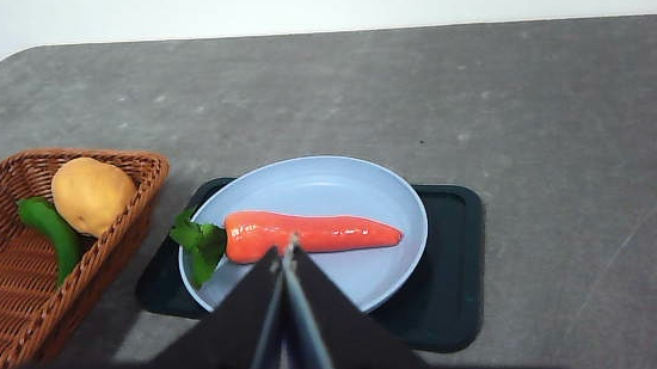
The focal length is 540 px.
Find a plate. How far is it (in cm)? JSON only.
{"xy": [315, 184], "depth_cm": 48.3}
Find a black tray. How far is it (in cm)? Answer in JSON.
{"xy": [435, 309], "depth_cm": 36.7}
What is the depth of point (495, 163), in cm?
48.5
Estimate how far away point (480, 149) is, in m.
0.504
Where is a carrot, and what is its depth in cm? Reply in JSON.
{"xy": [255, 232], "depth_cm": 40.8}
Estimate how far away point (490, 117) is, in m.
0.542
